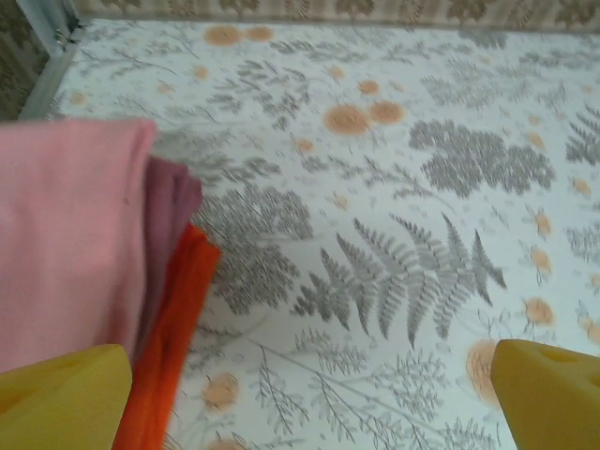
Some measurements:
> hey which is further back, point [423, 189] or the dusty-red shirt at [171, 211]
point [423, 189]
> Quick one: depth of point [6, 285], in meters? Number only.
0.177
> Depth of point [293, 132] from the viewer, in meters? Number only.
0.331
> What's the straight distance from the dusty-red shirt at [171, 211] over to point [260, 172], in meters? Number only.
0.118
